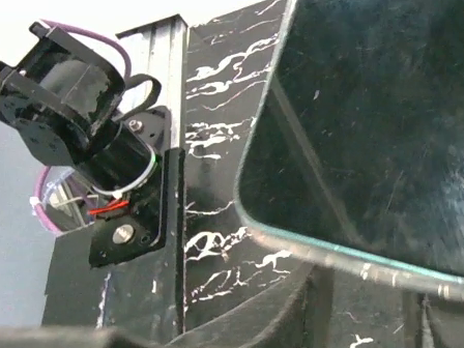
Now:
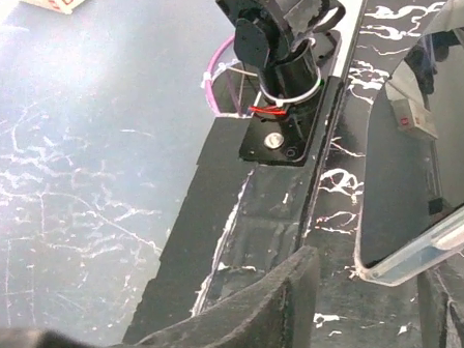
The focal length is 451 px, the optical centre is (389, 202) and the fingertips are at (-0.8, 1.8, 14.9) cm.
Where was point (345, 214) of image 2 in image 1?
[220, 275]
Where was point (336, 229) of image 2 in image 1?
[214, 294]
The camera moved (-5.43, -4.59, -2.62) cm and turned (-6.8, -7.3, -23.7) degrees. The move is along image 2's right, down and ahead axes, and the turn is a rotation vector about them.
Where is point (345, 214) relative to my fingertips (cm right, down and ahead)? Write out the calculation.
In image 1: (220, 275)
Lens distortion: small
Corrected for the turn = (220, 275) rotated by (6.8, 7.3, 23.7) degrees = (278, 161)
Shift in x = 278 - 345 = -67 px
Pixels from centre = 278 - 389 = -111 px
Depth = (focal length × move right - pixels from centre × move ahead) / shift = (451 × (-5.43) - (-111) × (-2.62)) / (-67) = (-2448.93 - 290.82) / (-67) = -2739.75 / (-67) = 40.9 cm
Right of the camera = (x - centre x) × depth / focal length = (345 - 389) × 40.9 / 451 = -4.0 cm
Down from the camera = (y - centre y) × depth / focal length = (214 - 202) × 40.9 / 451 = 1.1 cm
Offset = (right, down, depth) - fingertips = (-4.0, 1.1, 40.9) - (-0.8, 1.8, 14.9) = (-3.2, -0.7, 26.0) cm
Would closing now pinch that exact spot? no
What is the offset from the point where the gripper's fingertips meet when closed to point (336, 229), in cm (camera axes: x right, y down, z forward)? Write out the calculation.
In image 1: (214, 294)
Lens distortion: small
Corrected for the turn = (214, 294) rotated by (6.8, 7.3, 23.7) degrees = (267, 176)
Shift in x = 267 - 336 = -69 px
Pixels from centre = 267 - 389 = -122 px
Depth = (focal length × move right - pixels from centre × move ahead) / shift = (451 × (-5.43) - (-122) × (-2.62)) / (-69) = (-2448.93 - 319.64) / (-69) = -2768.57 / (-69) = 40.1 cm
Right of the camera = (x - centre x) × depth / focal length = (336 - 389) × 40.1 / 451 = -4.7 cm
Down from the camera = (y - centre y) × depth / focal length = (229 - 202) × 40.1 / 451 = 2.4 cm
Offset = (right, down, depth) - fingertips = (-4.7, 2.4, 40.1) - (-0.8, 1.8, 14.9) = (-3.9, 0.6, 25.2) cm
Would closing now pinch that exact spot? no
